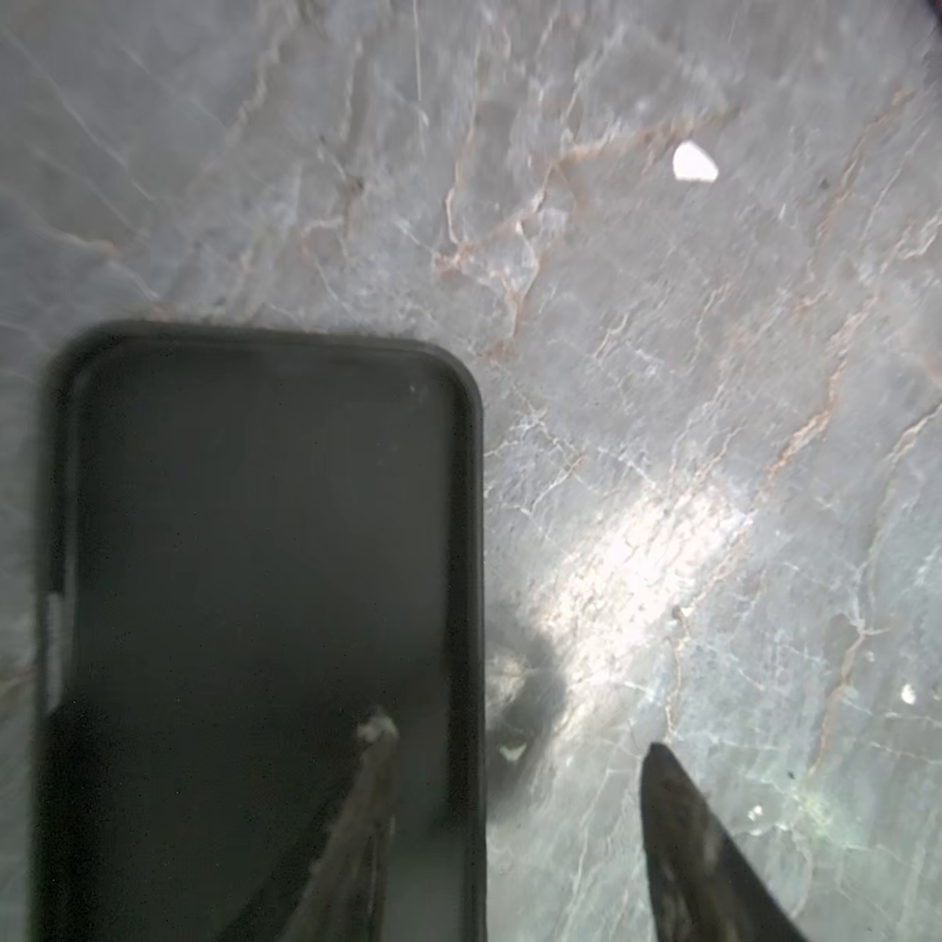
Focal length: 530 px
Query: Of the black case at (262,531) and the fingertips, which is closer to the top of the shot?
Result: the black case at (262,531)
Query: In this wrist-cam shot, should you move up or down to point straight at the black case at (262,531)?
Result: up
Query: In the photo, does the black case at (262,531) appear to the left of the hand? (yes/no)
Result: yes
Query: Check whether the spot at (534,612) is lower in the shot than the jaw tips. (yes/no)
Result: no
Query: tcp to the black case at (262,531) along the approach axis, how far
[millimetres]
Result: 26mm
